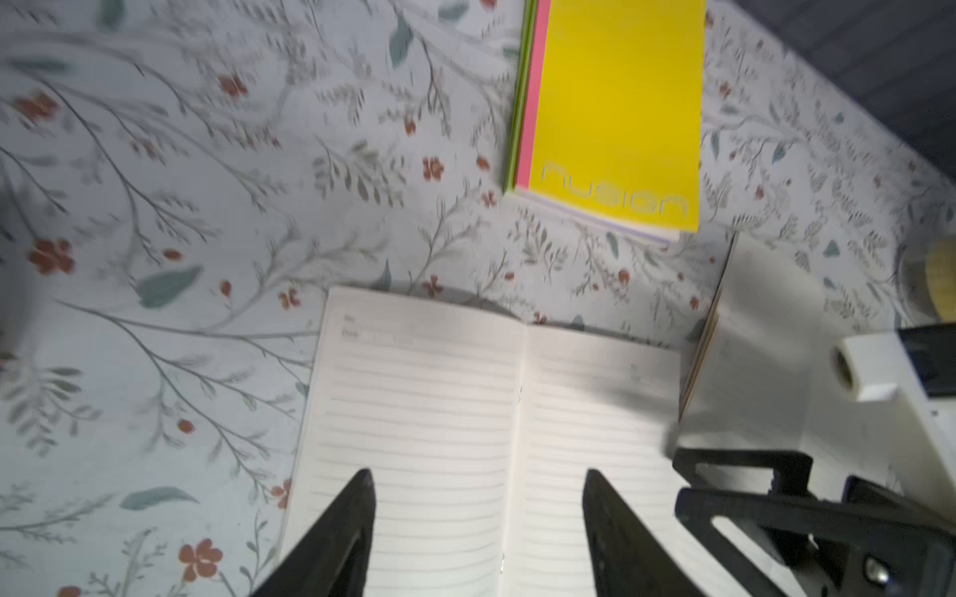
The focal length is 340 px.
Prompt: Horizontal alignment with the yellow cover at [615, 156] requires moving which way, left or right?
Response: Right

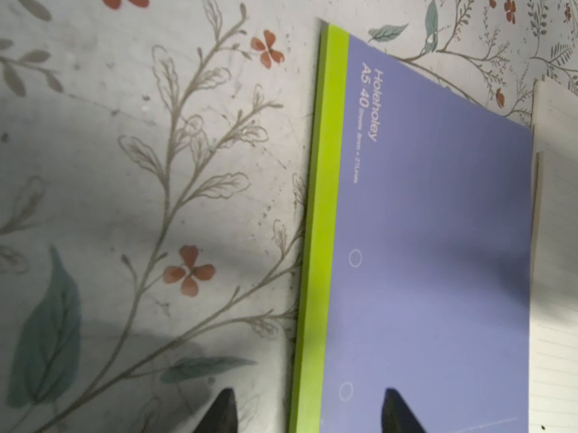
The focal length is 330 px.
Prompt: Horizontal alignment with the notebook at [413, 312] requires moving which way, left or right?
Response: Right

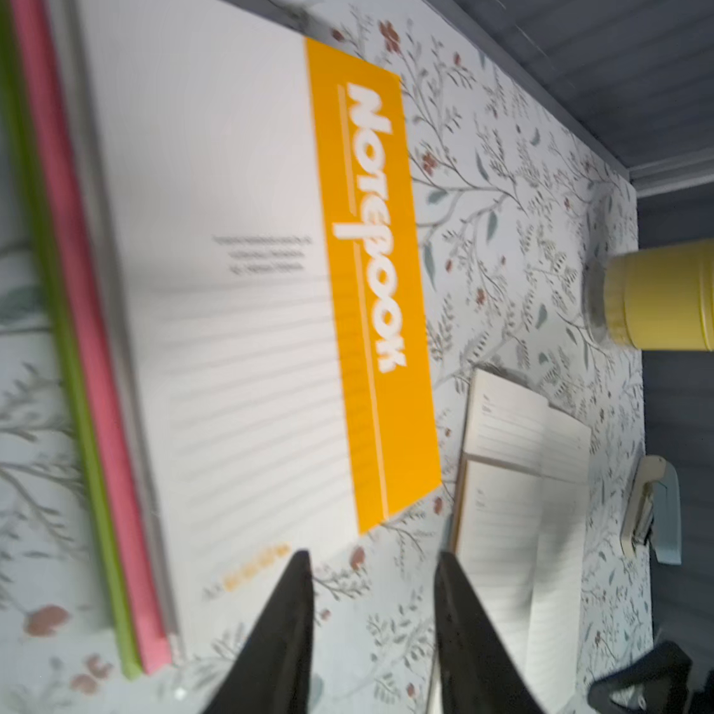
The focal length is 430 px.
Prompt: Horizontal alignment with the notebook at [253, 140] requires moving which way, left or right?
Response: Left

